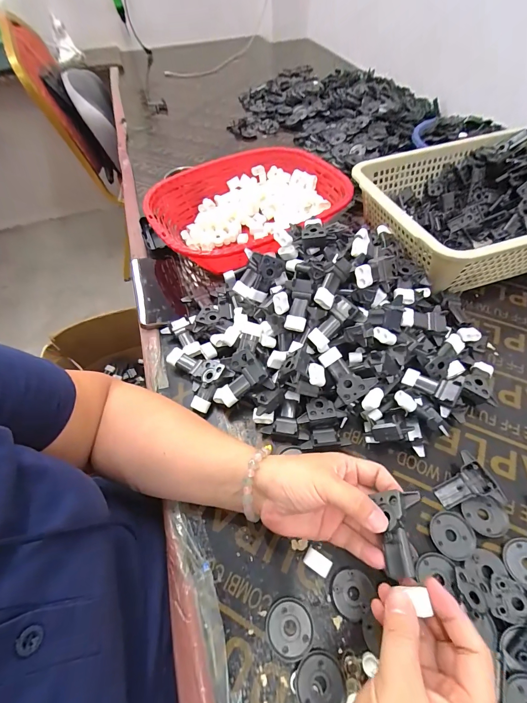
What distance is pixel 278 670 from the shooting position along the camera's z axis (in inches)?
11.00

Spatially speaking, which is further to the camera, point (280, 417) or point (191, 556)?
point (280, 417)

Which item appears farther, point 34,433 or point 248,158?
point 248,158

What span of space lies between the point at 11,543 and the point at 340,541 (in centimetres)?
24.9

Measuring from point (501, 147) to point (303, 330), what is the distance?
1.780 feet

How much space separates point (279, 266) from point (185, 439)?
0.851 feet

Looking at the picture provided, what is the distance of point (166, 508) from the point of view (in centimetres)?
35.0

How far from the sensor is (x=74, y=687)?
0.171m

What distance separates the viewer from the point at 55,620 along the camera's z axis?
17.7 cm

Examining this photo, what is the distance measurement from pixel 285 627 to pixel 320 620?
0.112 feet

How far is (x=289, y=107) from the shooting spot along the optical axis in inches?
36.67

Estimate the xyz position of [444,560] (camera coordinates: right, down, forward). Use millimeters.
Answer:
(180, 207, 316)

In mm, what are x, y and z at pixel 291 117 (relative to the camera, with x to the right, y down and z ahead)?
(80, -670, 911)

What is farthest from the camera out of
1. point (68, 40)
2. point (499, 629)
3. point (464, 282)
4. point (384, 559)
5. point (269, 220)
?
point (68, 40)

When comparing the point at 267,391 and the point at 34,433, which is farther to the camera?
the point at 267,391

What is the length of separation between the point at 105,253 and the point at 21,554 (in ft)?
6.202

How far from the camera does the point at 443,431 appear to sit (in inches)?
14.32

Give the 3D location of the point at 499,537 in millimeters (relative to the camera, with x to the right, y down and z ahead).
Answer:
(244, 192, 329)

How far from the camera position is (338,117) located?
0.843m

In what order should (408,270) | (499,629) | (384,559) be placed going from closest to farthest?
(384,559) → (499,629) → (408,270)

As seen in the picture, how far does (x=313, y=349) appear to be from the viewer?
420 mm

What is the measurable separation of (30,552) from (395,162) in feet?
2.304

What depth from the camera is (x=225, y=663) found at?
0.285 meters
